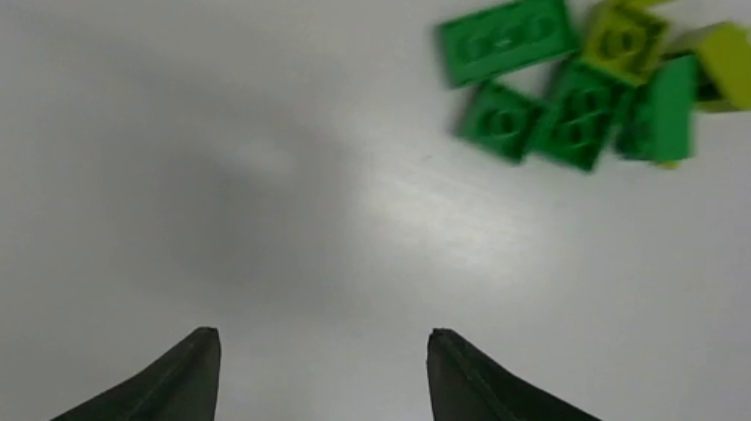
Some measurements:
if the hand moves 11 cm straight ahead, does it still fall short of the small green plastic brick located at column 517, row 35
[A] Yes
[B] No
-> [A]
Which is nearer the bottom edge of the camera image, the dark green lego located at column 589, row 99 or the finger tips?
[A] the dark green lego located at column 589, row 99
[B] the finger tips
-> [B]
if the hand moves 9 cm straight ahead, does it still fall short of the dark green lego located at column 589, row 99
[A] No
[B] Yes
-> [B]
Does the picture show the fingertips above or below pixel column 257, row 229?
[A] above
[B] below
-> [B]
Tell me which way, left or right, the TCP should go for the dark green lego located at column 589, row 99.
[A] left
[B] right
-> [B]
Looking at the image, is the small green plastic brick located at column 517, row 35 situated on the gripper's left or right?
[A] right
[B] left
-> [A]
